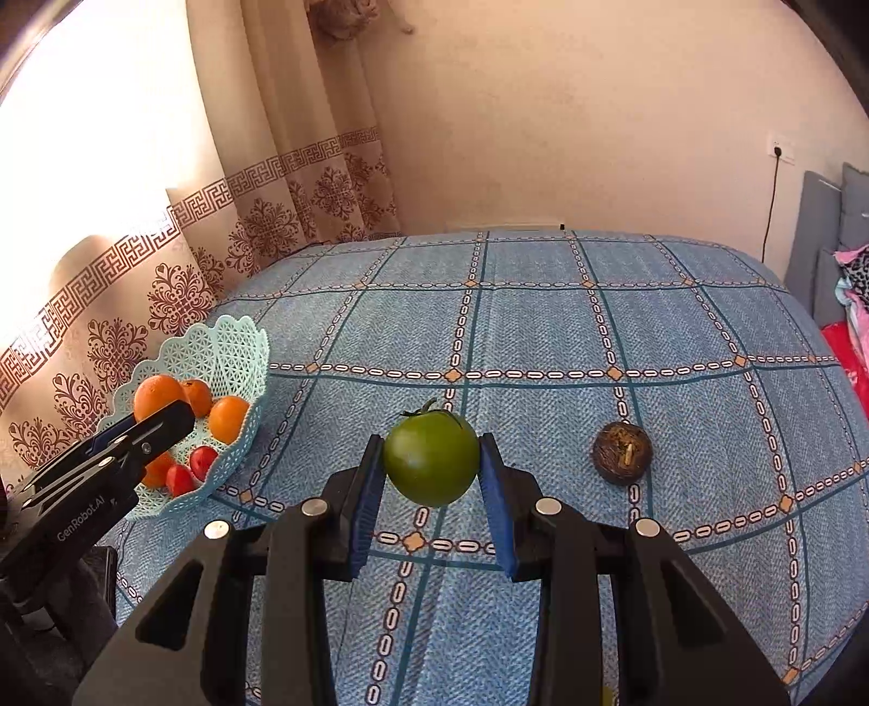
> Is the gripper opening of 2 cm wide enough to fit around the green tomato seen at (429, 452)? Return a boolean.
False
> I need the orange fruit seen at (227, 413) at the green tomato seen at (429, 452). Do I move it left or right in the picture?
Right.
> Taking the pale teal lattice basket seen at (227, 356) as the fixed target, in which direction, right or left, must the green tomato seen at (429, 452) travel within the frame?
Left.
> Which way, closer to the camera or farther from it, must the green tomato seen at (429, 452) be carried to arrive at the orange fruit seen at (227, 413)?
Farther.
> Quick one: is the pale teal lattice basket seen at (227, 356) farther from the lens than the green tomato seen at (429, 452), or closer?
Farther.
